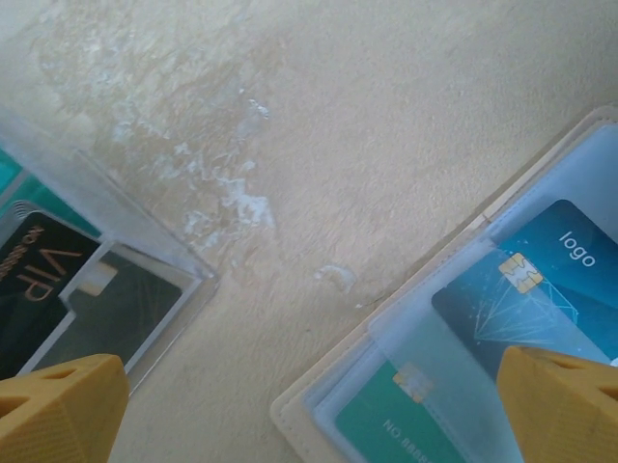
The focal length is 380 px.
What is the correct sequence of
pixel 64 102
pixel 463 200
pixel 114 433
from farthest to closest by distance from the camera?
pixel 64 102 > pixel 463 200 > pixel 114 433

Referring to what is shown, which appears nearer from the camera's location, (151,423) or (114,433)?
(114,433)

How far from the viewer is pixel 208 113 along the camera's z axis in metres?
0.163

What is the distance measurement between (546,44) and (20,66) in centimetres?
23.9

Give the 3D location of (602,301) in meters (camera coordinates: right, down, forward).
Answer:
(0.089, 0.022, 0.111)

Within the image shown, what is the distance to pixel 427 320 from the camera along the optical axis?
126 millimetres

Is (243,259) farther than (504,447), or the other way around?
(243,259)

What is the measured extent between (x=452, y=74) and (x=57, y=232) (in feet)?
0.494

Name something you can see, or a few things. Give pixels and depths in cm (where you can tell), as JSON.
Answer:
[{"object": "green card", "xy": [405, 424], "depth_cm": 12.0}, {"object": "clear case", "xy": [145, 241]}, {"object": "table", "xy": [386, 116], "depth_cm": 14.9}, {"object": "black VIP card", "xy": [49, 280], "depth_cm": 11.5}]

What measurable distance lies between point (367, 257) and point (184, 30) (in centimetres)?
13.4

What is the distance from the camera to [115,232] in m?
0.116

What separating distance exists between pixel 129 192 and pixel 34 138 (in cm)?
6.1

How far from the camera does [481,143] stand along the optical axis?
0.459ft

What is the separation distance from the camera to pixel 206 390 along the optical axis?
0.458 ft

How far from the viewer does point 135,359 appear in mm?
141

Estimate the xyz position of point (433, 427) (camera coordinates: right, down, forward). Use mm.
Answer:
(40, 63, 117)

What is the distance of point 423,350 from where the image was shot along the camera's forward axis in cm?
12.3

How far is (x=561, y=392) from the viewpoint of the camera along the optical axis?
7.2 cm
